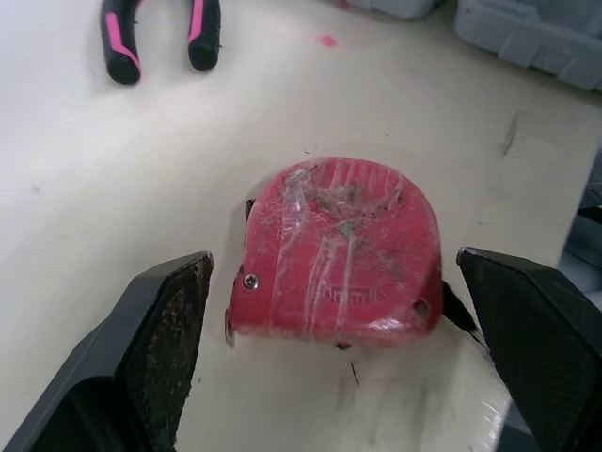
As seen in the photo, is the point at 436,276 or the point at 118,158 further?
the point at 118,158

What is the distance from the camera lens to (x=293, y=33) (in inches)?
6.59

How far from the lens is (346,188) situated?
0.344 ft

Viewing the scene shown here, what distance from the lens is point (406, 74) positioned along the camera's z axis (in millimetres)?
153

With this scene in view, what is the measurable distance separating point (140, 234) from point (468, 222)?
0.107m

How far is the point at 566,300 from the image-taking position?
67 mm

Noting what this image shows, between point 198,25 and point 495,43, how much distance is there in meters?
0.123

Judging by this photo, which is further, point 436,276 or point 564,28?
point 564,28

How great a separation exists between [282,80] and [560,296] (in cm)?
12.6

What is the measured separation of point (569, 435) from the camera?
6.2 cm

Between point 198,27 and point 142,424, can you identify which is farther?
point 198,27

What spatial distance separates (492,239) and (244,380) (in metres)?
0.086

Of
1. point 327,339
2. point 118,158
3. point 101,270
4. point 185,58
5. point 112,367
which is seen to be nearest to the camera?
point 112,367

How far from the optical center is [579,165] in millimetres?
132

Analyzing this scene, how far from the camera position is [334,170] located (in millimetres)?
108

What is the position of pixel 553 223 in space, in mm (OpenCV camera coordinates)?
(82, -1, 121)

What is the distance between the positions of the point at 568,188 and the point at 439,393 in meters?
0.086

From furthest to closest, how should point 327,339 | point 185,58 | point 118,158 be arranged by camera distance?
point 185,58
point 118,158
point 327,339

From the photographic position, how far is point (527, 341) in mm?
73

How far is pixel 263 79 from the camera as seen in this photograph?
0.504 ft

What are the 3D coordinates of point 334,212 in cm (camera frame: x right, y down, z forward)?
(0.8, -0.4, 10.1)

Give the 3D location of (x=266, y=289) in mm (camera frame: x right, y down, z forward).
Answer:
(-9, 15, 90)

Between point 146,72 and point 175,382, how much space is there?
0.437 feet
